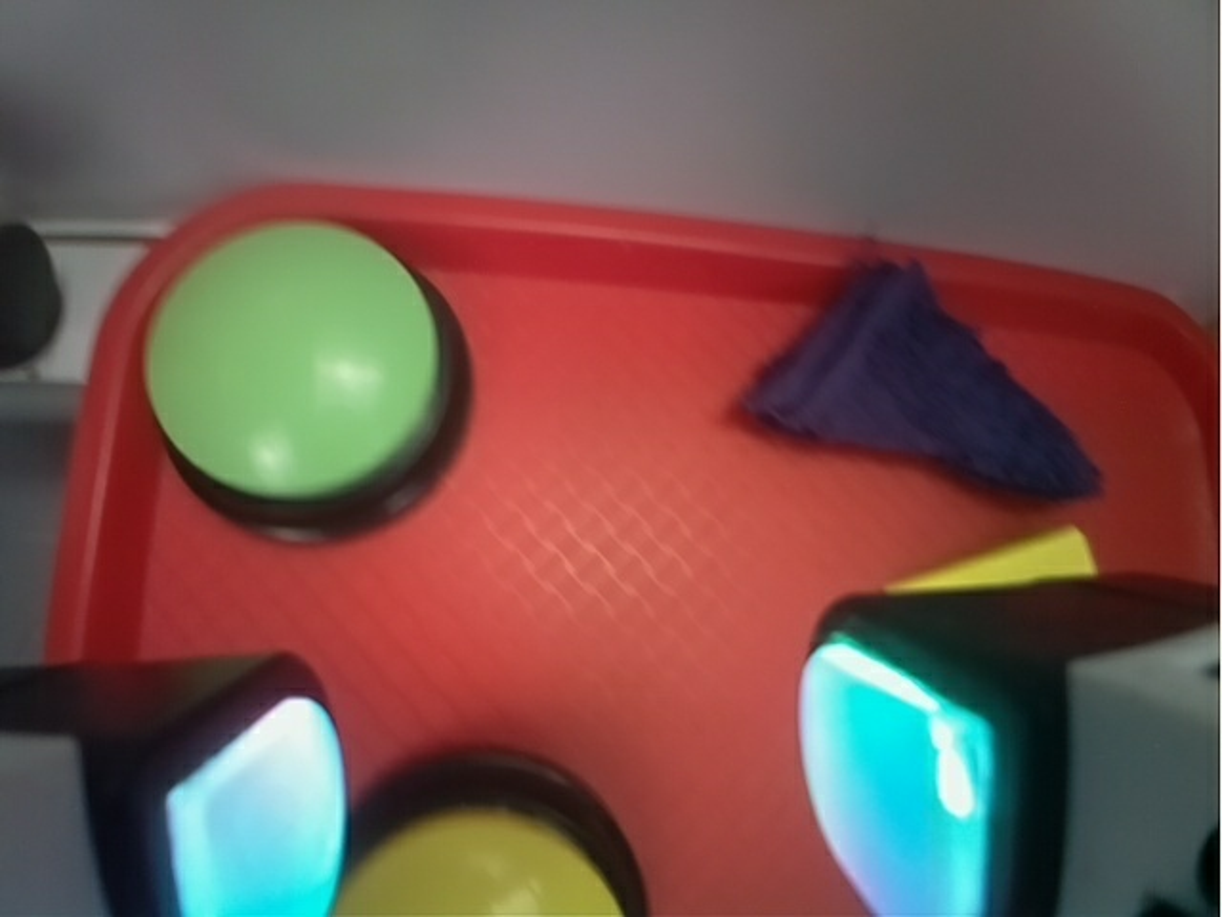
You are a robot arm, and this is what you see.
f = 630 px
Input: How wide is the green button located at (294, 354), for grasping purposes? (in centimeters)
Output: 6.8 cm
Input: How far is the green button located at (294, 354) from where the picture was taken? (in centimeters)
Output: 14.7 cm
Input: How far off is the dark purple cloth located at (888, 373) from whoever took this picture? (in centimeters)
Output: 18.7 cm
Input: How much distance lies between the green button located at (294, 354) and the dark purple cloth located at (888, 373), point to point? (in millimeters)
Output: 166 mm
